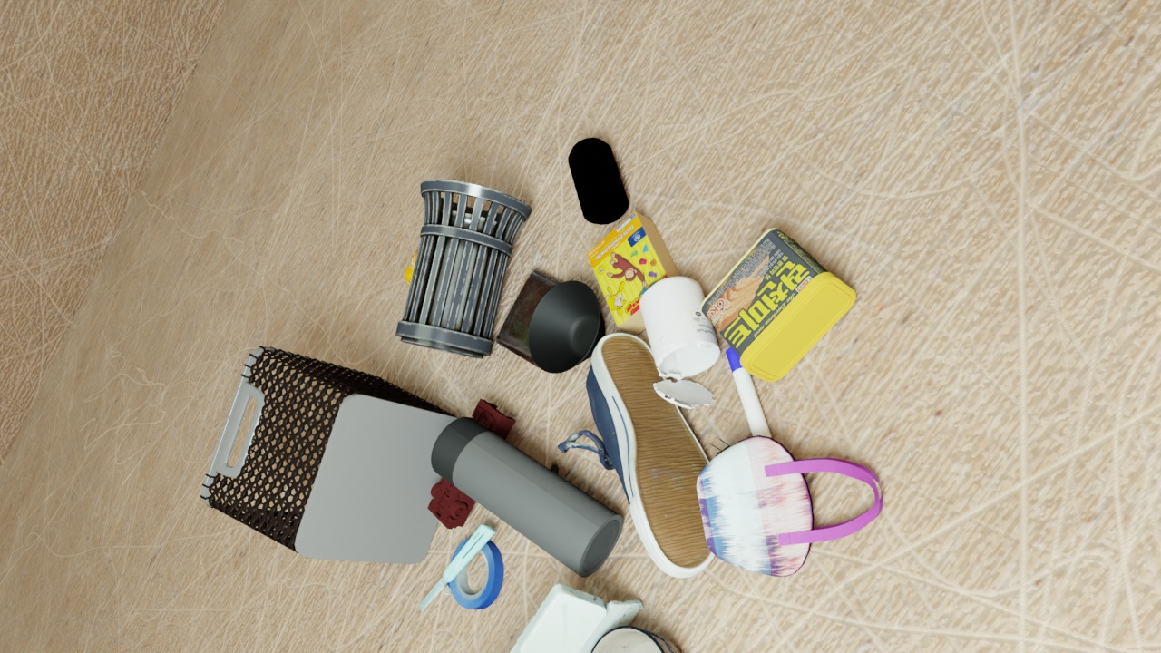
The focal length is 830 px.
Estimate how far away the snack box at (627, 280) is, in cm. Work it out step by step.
Opposite edges: (598, 242), (643, 331)
Physical size parallel to the image plane: about 12.6 cm
Size in pixels = sqrt((643 - 598)^2 + (331 - 242)^2) = 100 px
Distance = focal length * physical size / size in pixels = 830 * 12.6 / 100 = 104.6 cm
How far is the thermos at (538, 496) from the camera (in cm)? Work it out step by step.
Opposite edges: (437, 436), (611, 552)
Physical size parallel to the image plane: about 25.2 cm
Size in pixels = sqrt((611 - 437)^2 + (552 - 436)^2) = 209 px
Distance = focal length * physical size / size in pixels = 830 * 25.2 / 209 = 100.1 cm
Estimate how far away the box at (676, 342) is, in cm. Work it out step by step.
Opposite edges: (671, 276), (695, 407)
Physical size parallel to the image plane: about 15.2 cm
Size in pixels = sqrt((695 - 671)^2 + (407 - 276)^2) = 133 px
Distance = focal length * physical size / size in pixels = 830 * 15.2 / 133 = 94.9 cm
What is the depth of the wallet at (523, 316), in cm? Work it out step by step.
Opposite edges: (551, 276), (513, 352)
Physical size parallel to the image plane: about 11.9 cm
Size in pixels = sqrt((551 - 513)^2 + (352 - 276)^2) = 85 px
Distance = focal length * physical size / size in pixels = 830 * 11.9 / 85 = 116.2 cm
